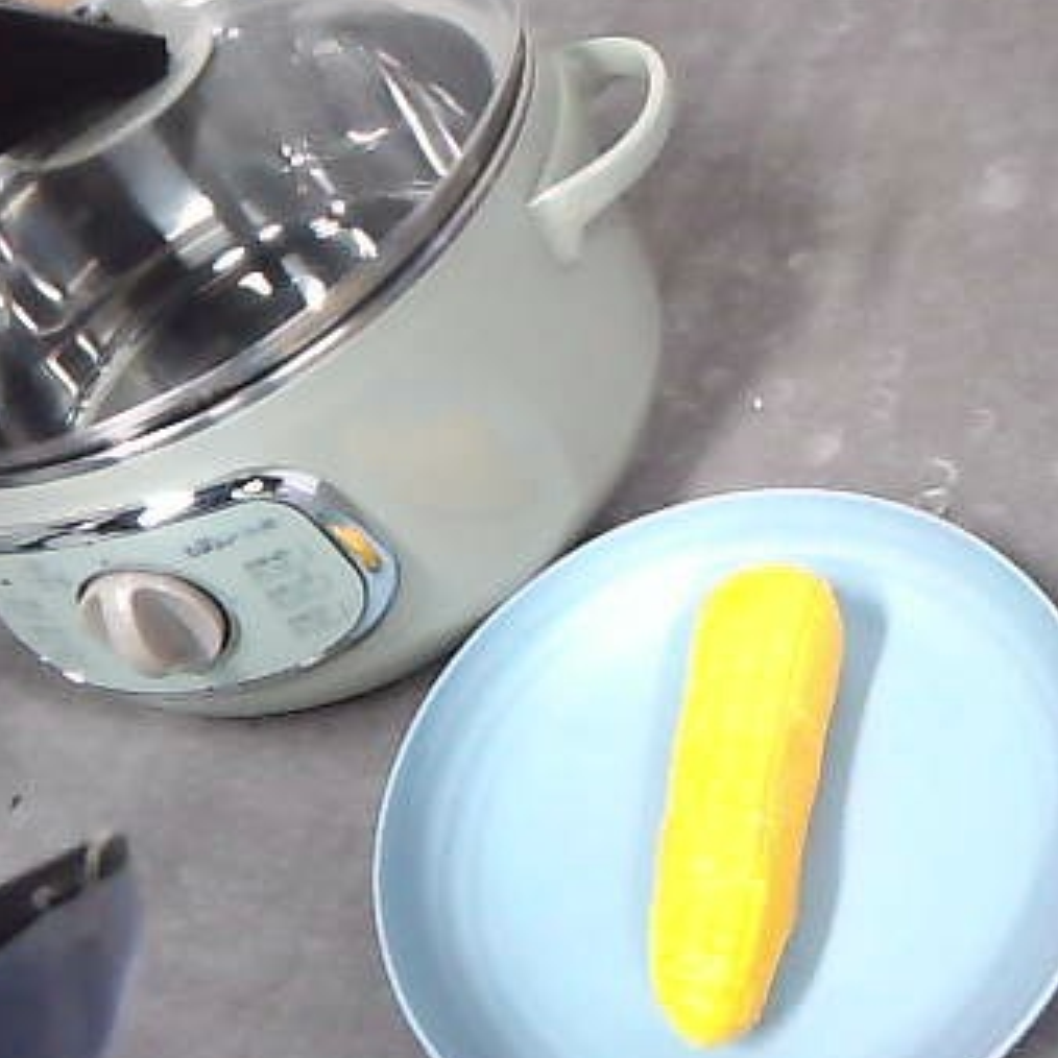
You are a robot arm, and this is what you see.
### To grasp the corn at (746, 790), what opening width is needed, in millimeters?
around 38 millimeters

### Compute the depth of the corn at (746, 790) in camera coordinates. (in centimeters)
around 34.9 centimeters

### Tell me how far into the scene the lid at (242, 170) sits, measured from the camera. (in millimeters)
around 518 millimeters

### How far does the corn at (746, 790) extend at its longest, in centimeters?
around 12.8 centimeters

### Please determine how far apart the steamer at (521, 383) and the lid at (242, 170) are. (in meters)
around 0.190 meters

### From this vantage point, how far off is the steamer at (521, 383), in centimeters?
around 39.8 centimeters

